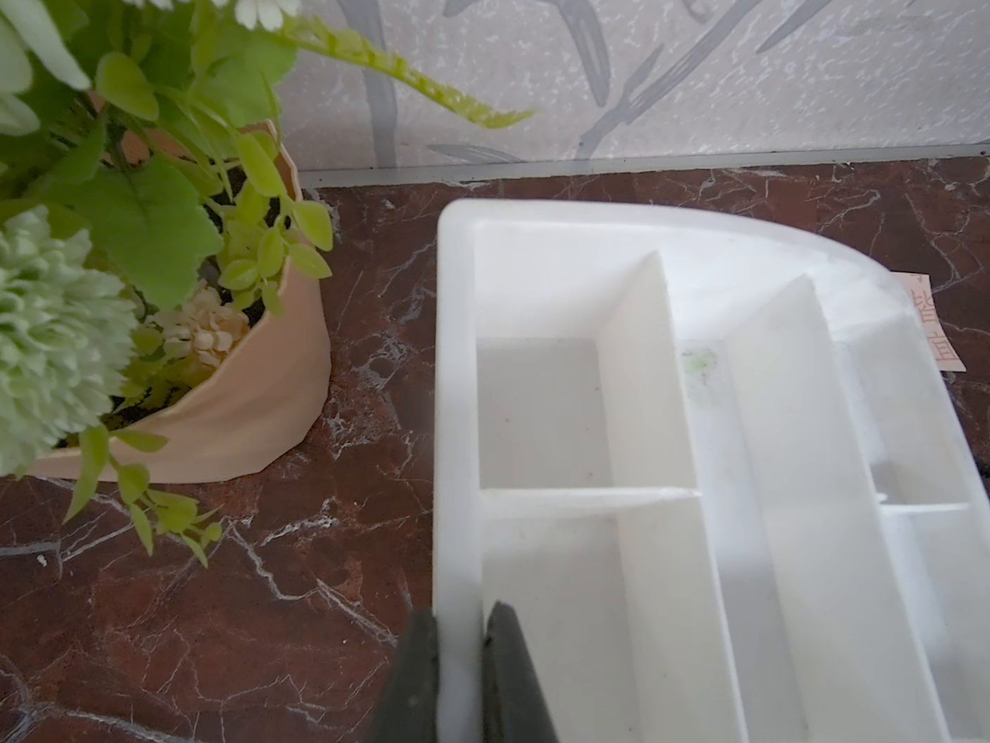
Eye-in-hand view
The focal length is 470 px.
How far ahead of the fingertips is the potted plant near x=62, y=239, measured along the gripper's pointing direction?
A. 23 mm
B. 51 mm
B. 51 mm
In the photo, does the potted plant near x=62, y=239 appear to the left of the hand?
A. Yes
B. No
A. Yes
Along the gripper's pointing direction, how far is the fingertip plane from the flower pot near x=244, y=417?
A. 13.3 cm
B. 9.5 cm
A. 13.3 cm
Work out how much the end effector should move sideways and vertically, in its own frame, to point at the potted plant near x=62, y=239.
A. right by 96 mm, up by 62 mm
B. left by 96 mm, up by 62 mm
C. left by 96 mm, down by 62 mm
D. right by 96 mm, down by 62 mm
B. left by 96 mm, up by 62 mm
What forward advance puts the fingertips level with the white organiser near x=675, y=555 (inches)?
1.2 in.
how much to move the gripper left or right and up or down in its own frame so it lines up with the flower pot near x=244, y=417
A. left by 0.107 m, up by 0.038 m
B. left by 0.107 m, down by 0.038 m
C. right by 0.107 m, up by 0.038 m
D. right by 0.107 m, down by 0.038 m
B. left by 0.107 m, down by 0.038 m
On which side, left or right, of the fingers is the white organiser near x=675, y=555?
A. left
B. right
B. right
